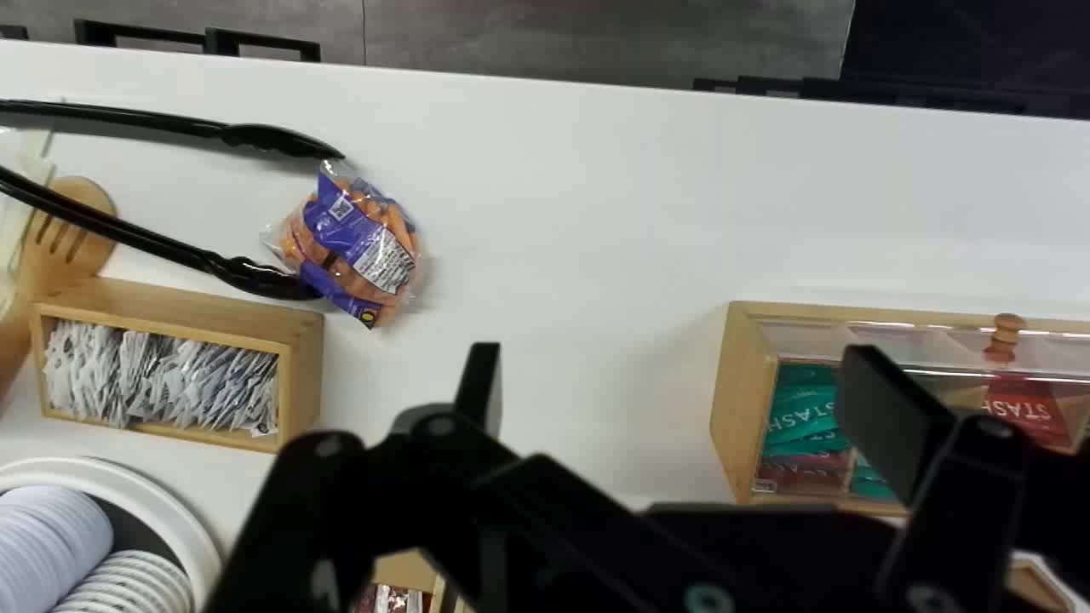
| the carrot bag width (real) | 9.5 cm |
